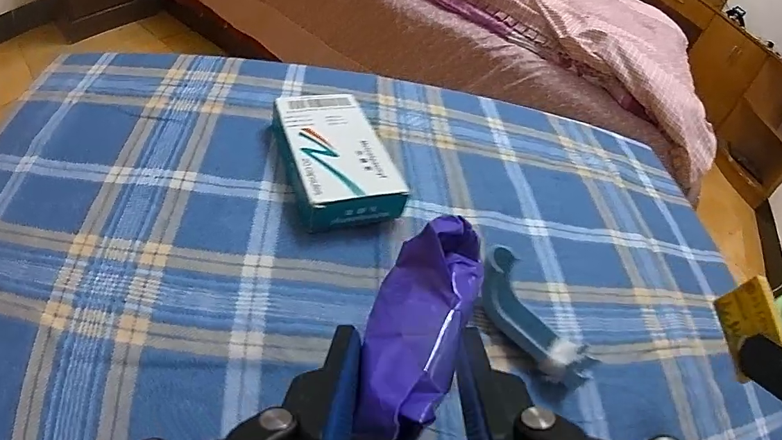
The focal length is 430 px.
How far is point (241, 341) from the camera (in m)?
0.151
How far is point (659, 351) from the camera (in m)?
0.210
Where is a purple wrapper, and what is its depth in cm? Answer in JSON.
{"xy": [421, 334], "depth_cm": 11.4}
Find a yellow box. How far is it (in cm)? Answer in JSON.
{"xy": [748, 316], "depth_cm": 13.9}
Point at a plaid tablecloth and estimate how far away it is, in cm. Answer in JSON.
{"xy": [105, 271], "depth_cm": 14.7}
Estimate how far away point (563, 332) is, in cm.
20.0
